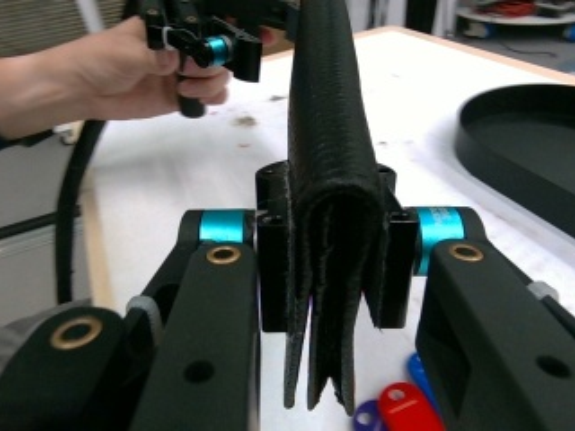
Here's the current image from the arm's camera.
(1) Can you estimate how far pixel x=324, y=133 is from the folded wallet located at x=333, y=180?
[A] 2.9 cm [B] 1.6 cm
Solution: B
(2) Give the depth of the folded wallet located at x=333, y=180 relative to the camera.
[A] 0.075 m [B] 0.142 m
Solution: A
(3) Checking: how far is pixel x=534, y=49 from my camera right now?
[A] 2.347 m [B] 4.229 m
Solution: A
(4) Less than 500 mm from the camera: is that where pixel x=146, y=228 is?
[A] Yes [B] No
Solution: A
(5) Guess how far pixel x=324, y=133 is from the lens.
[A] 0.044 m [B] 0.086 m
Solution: B
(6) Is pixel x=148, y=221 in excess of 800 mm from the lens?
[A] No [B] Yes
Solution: A
